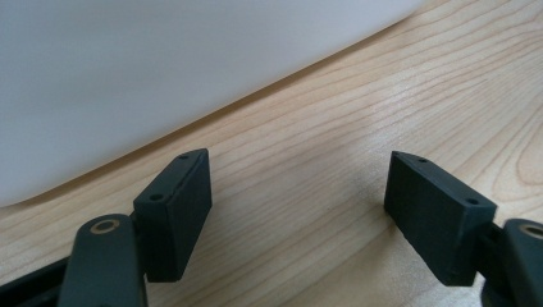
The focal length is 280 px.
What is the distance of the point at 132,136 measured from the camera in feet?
0.35

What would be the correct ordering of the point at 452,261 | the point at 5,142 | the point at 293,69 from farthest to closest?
the point at 293,69
the point at 5,142
the point at 452,261

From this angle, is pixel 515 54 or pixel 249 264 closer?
pixel 249 264

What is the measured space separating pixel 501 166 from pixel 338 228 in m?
0.07

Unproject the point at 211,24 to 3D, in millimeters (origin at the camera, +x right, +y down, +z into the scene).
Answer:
(-20, -43, 93)

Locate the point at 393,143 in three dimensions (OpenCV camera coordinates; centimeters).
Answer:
(5.3, -0.4, 12.1)

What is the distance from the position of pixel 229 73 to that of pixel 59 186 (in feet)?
0.27

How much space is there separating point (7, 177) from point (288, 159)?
0.10 meters

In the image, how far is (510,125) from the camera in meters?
0.12

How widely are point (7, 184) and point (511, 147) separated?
7.70 inches

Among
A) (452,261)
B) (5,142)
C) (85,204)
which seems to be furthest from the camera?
(85,204)

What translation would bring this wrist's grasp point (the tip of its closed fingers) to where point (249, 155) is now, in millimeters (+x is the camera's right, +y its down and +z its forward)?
(-19, -7, 5)

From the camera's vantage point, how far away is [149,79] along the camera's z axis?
95 mm

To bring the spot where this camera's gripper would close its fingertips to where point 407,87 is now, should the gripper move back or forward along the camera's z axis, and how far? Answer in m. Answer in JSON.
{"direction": "forward", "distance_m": 0.023}

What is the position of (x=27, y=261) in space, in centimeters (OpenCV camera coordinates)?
(-8.6, 3.8, 9.7)

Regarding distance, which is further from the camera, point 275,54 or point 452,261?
point 275,54

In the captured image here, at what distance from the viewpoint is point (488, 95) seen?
0.13 metres

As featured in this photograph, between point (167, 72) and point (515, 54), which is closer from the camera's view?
point (167, 72)

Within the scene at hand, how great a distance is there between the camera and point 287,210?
4.19 inches

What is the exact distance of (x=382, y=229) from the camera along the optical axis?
0.10 metres

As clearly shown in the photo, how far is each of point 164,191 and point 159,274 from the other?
0.069ft

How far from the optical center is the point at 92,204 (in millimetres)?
107

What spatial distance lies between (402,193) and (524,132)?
3.44 inches

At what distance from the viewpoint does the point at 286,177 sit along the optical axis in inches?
4.47

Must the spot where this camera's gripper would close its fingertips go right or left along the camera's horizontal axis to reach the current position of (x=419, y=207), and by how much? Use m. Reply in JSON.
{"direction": "right", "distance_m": 0.030}

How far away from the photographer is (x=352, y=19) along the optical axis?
12.6 centimetres

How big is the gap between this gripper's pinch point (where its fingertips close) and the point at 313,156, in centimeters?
1.1
